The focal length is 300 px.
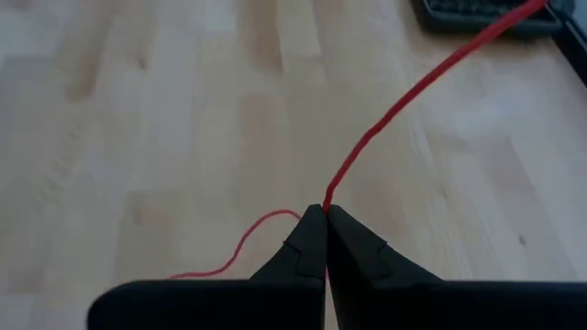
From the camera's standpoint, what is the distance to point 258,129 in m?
0.263

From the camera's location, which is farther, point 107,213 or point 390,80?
point 390,80

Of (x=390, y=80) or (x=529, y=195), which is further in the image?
(x=390, y=80)

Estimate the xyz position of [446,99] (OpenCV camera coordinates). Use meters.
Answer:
(0.153, -0.069, 0.303)

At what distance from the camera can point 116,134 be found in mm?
248

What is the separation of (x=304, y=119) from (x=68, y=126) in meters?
0.200

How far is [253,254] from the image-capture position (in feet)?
0.704

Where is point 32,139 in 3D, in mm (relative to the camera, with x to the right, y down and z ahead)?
(-213, -22, 238)

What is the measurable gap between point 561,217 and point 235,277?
0.908ft

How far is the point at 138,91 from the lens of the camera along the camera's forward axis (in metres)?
0.270

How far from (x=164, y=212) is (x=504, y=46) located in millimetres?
411

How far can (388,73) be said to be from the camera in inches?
12.25

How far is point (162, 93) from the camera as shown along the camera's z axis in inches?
10.69

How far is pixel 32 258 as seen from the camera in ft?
0.652

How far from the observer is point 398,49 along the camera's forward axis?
0.331m

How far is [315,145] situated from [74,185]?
19.2cm

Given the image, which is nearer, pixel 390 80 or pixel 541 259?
pixel 541 259
